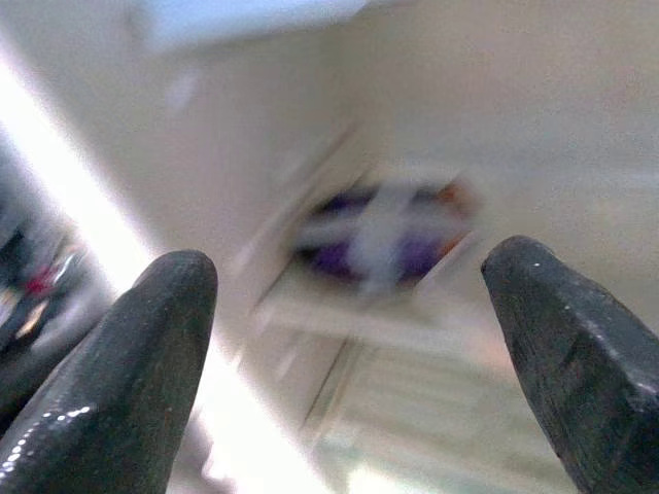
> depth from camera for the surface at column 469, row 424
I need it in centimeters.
37.4cm
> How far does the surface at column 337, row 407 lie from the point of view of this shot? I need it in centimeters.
41.5cm
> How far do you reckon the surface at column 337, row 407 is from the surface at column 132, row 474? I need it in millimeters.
378mm
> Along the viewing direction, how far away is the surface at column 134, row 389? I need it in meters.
0.059m
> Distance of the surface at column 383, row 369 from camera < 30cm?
no
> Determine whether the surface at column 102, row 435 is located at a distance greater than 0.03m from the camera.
yes
